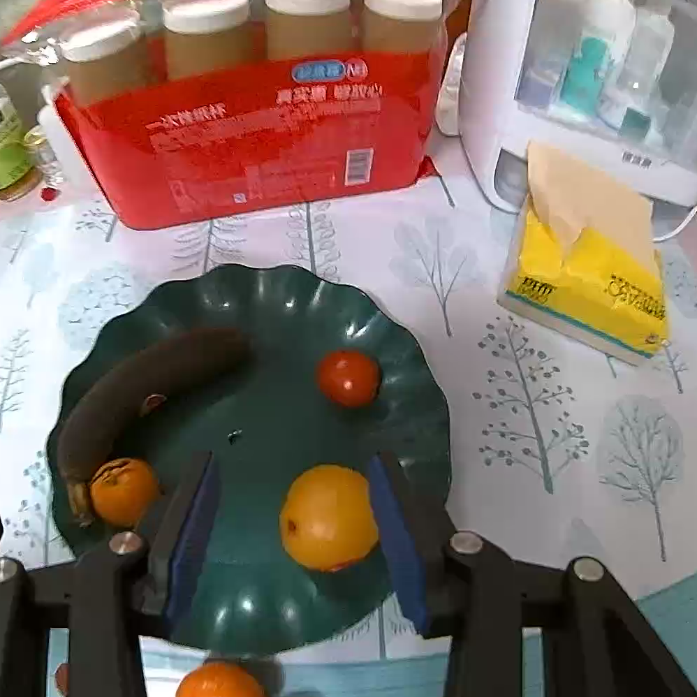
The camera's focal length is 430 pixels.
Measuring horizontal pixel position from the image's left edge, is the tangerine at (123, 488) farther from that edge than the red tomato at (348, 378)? No
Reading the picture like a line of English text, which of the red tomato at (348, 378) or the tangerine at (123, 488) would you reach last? The red tomato
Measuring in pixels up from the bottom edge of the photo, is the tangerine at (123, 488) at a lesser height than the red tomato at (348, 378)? Yes
